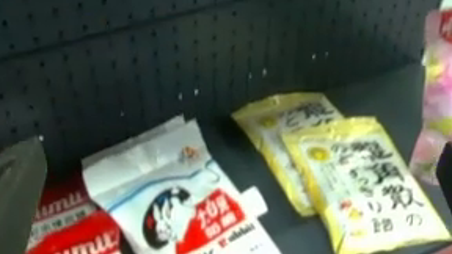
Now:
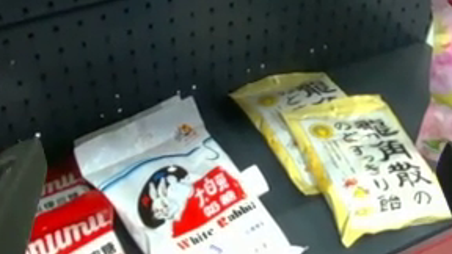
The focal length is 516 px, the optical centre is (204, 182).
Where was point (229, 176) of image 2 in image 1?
[230, 198]
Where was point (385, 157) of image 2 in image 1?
[379, 180]
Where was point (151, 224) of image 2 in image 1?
[155, 245]
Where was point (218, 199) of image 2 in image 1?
[219, 221]
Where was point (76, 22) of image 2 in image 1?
[85, 50]
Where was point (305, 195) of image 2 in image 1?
[302, 216]
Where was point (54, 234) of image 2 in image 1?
[62, 253]
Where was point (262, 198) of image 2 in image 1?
[261, 219]
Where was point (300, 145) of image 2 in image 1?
[298, 167]
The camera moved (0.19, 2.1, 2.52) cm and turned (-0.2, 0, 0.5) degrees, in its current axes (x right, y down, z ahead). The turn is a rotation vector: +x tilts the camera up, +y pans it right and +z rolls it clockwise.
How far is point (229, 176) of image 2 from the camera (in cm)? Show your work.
Same point in image 1: (230, 198)
Lens distortion: small
Without the rotation = (230, 198) rotated by (0.2, 0, -0.5) degrees = (230, 196)
Disparity in y = 196 - 176 = 20 px
Pixels from centre = 196 - 182 = 14 px
Depth = (focal length * move down - pixels from centre * move ahead) / disparity = (516 * 2.1 - 14 * 2.52) / 20 = (1083.6 - 35.28) / 20 = 1048.32 / 20 = 52.4 cm
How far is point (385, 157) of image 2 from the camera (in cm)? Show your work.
Same point in image 1: (379, 180)
Lens distortion: small
Without the rotation = (379, 180) rotated by (0.2, 0, -0.5) degrees = (379, 177)
Disparity in y = 177 - 157 = 20 px
Pixels from centre = 177 - 182 = -5 px
Depth = (focal length * move down - pixels from centre * move ahead) / disparity = (516 * 2.1 - (-5) * 2.52) / 20 = (1083.6 - (-12.6)) / 20 = 1096.2 / 20 = 54.8 cm
